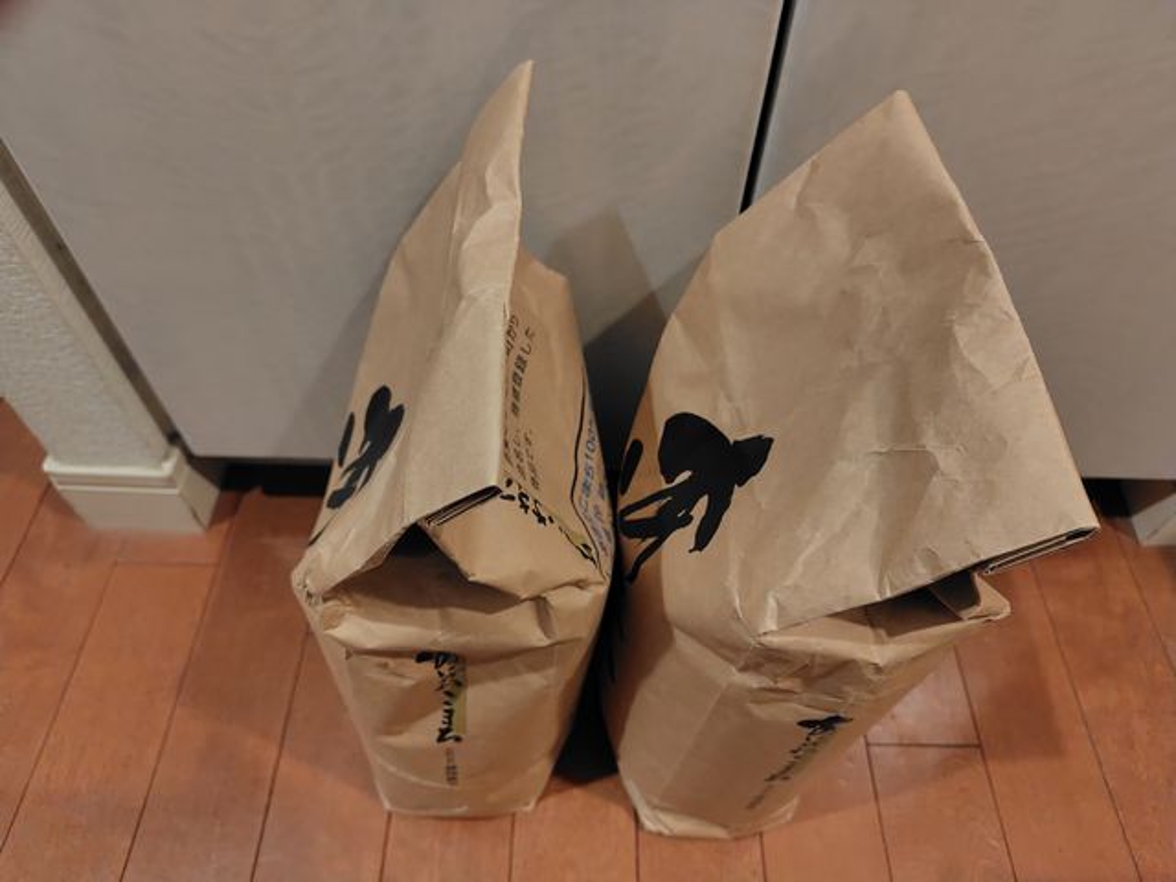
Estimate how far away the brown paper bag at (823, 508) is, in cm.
41.0
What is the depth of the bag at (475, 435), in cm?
40.5
